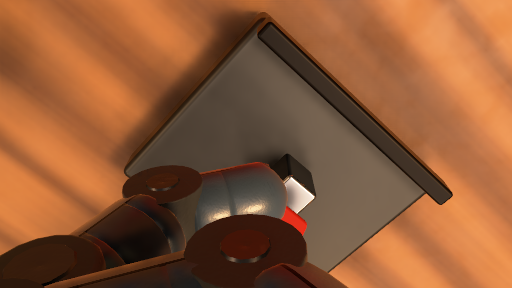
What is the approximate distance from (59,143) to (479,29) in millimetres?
251

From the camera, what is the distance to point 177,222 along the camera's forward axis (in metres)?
0.102

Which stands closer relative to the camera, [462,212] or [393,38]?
[393,38]

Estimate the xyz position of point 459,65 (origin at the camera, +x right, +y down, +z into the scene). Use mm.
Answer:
(115, -44, 269)

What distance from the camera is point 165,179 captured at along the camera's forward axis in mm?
110

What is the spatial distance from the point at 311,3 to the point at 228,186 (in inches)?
6.78

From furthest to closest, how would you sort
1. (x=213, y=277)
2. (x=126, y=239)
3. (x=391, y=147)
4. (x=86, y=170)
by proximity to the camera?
(x=86, y=170) > (x=391, y=147) > (x=126, y=239) > (x=213, y=277)

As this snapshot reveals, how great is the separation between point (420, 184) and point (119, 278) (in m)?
0.220

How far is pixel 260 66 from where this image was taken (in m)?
0.245

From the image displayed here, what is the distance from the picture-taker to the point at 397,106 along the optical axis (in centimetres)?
27.9

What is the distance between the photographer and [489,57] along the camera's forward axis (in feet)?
0.877

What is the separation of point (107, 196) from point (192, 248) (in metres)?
0.252

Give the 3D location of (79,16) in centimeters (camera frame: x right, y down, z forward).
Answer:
(-9.5, -6.9, 25.8)

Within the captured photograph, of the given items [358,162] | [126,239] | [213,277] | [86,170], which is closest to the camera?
[213,277]

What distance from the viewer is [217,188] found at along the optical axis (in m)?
0.109

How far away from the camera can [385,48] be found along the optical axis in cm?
26.5

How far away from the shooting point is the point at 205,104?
253mm

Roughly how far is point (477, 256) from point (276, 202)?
0.264 meters

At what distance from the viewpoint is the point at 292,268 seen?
0.062m

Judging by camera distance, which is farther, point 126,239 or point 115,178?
point 115,178

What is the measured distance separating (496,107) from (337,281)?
0.842ft

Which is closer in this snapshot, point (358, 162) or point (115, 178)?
point (358, 162)

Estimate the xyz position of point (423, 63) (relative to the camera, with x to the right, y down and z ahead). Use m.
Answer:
(0.094, -0.045, 0.269)
